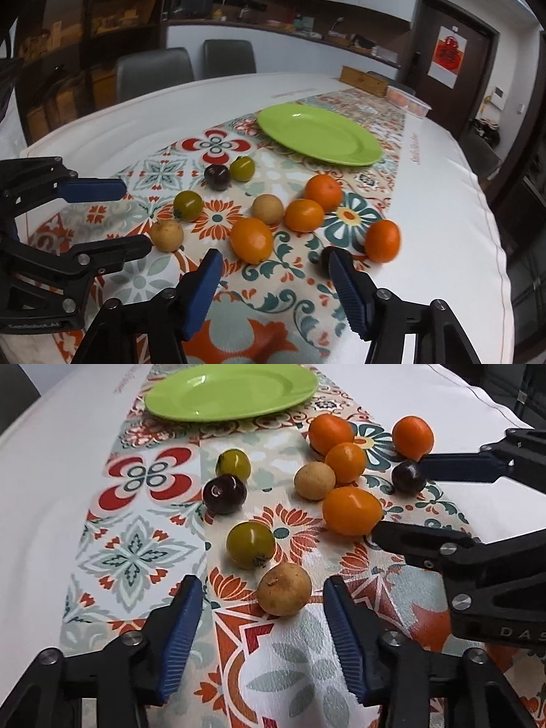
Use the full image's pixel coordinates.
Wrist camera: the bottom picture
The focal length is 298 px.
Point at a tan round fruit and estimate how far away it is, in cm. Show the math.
Location: (284, 589)
Edge pixels: (264, 610), (305, 571)
Size in pixels = sqrt((305 - 264)**2 + (610 - 571)**2) = 57 px
Physical size ~ 2.8 cm
Distance from the camera = focal length * physical size / size in pixels = 298 * 2.8 / 57 = 14.6 cm
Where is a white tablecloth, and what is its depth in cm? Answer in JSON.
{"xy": [24, 477], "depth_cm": 27.0}
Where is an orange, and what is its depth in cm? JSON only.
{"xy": [352, 510], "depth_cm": 17.1}
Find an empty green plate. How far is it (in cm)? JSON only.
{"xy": [231, 389], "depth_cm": 37.2}
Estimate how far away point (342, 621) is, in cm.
9.2
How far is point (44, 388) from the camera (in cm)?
111.0
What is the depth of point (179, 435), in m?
0.29
